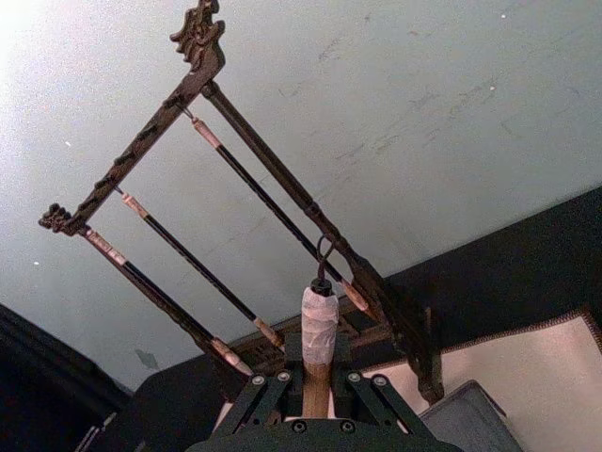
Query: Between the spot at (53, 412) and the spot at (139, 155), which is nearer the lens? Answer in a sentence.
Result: Between the spot at (139, 155) and the spot at (53, 412), the lens is nearest to the spot at (139, 155).
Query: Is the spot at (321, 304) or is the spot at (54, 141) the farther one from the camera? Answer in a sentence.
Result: Seen from the camera, of the spot at (321, 304) and the spot at (54, 141) the further one is the spot at (54, 141).
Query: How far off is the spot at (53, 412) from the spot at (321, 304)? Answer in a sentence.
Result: Taking depth into account, the spot at (321, 304) and the spot at (53, 412) are 108.9 cm apart.
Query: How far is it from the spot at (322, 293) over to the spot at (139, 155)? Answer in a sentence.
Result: A string stretched from the spot at (322, 293) to the spot at (139, 155) would measure 25.5 cm.
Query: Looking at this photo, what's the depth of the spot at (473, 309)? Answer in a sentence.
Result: Measured from the camera, the spot at (473, 309) is 38.4 cm away.
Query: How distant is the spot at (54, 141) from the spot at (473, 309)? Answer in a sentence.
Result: As the crow flies, the spot at (473, 309) to the spot at (54, 141) is 61.6 cm.
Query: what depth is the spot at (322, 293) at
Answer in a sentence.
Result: The camera depth at the spot at (322, 293) is 13.5 cm.
